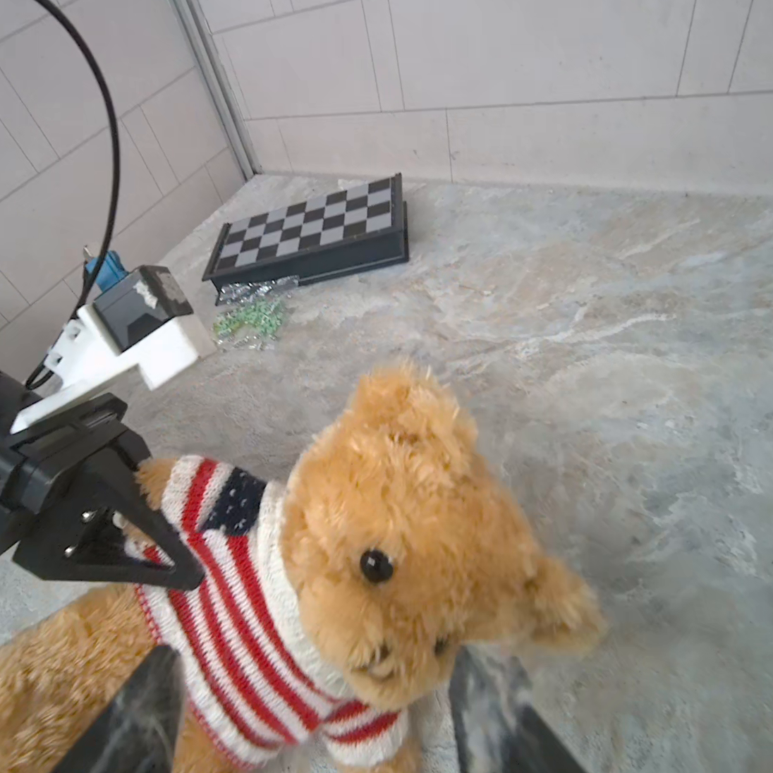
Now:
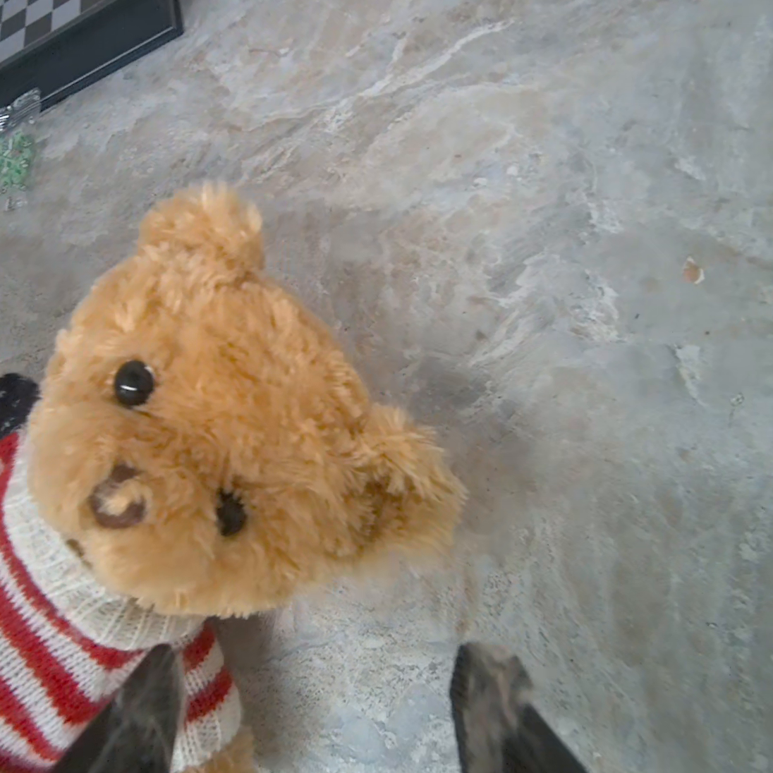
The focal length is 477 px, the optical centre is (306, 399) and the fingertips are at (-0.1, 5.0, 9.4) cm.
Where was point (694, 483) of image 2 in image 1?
out of view
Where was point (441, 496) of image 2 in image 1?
[590, 630]
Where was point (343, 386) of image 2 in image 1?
[528, 564]
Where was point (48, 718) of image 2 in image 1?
[292, 723]
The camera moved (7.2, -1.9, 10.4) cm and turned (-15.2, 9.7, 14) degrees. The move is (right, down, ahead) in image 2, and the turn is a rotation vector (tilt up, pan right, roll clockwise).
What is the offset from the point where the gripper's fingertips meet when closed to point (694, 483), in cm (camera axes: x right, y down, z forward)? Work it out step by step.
Same point in image 1: out of view, so can't triangulate
Estimated depth ≈ 17.7 cm
Right of the camera ≈ 14.5 cm
Down from the camera ≈ 2.9 cm
From the fingertips = (right, down, depth) − fingertips = (14.5, 2.9, 17.7) − (-0.1, 5.0, 9.4) = (14.6, -2.1, 8.3) cm
Would the fingertips close on that exact spot? no
